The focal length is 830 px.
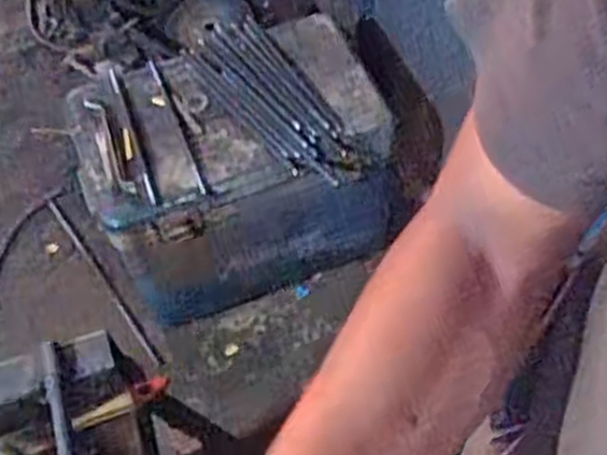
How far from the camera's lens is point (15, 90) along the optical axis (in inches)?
74.54

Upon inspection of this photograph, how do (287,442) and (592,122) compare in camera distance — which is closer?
(592,122)

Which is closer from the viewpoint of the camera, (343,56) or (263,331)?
(343,56)

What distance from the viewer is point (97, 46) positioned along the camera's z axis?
6.148 ft

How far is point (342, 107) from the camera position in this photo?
1.325 m

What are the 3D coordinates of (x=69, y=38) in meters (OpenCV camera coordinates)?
(-0.538, -0.437, 1.937)

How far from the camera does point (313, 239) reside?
1.498 meters

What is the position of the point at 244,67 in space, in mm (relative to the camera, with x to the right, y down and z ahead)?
(-96, -263, 1362)

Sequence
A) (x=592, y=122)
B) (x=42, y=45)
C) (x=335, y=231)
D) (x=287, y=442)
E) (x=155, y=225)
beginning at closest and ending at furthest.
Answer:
(x=592, y=122) < (x=287, y=442) < (x=155, y=225) < (x=335, y=231) < (x=42, y=45)

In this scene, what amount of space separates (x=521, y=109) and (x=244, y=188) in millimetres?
981

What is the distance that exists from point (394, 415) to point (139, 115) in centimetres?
109.3

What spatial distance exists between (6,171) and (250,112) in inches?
28.17

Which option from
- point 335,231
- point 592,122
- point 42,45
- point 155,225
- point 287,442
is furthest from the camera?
point 42,45

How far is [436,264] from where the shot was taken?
371 millimetres

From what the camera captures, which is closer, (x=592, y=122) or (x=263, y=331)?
(x=592, y=122)

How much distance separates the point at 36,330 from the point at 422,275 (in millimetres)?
1517

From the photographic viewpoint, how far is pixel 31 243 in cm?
171.6

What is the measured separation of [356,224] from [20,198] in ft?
2.289

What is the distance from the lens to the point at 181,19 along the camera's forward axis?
6.358 ft

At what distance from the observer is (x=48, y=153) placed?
1.810 meters

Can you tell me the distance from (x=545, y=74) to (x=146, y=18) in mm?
1719

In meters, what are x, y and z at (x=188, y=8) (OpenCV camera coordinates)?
(-0.267, -0.513, 1.945)

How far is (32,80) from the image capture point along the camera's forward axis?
1.887m
